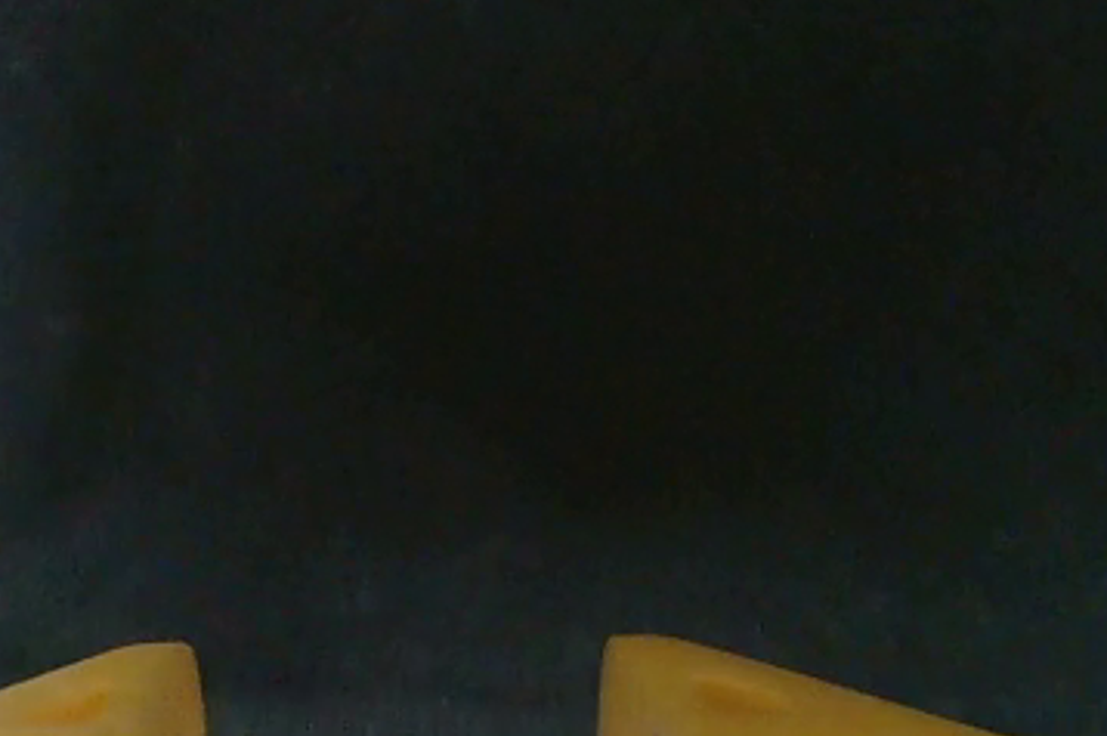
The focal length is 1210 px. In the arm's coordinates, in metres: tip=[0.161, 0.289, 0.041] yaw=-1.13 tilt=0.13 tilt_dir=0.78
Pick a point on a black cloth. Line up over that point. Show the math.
Black cloth: pixel (629, 54)
Going straight down, the gripper lands at: (411, 512)
Offset right in the picture ≈ 0.020 m
Offset up in the picture ≈ 0.045 m
Picture right, in the arm's axes = (cos(yaw), sin(yaw)) = (cos(-1.13), sin(-1.13)) = (0.427, -0.904)
Picture up, in the arm's axes = (-sin(yaw), cos(yaw)) = (0.904, 0.427)
Move = offset right × picture right + offset up × picture up = 0.020 × (0.427, -0.904) + 0.045 × (0.904, 0.427) = (0.049, 0.001) m
New position = tip + move = (0.161, 0.289) + (0.049, 0.001) = (0.210, 0.290) m
Distance to move = √(0.049² + 0.001²) = 0.049 m
Lined up before moving (within 0.02 m)? 0.049 ≥ 0.02, so no
